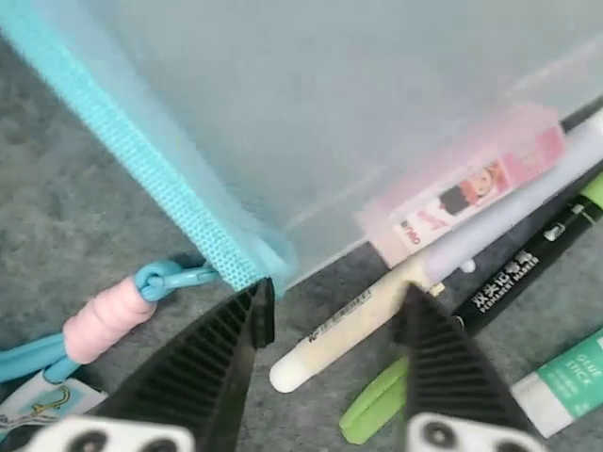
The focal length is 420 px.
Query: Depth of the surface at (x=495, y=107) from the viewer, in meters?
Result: 0.124
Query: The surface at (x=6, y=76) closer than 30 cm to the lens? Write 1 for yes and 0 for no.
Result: 1
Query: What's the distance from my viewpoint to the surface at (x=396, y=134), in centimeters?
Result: 12.5
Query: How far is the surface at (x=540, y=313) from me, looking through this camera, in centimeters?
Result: 15.0
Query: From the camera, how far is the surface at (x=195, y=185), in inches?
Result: 4.9
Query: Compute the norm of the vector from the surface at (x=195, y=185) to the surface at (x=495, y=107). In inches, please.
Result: 3.6
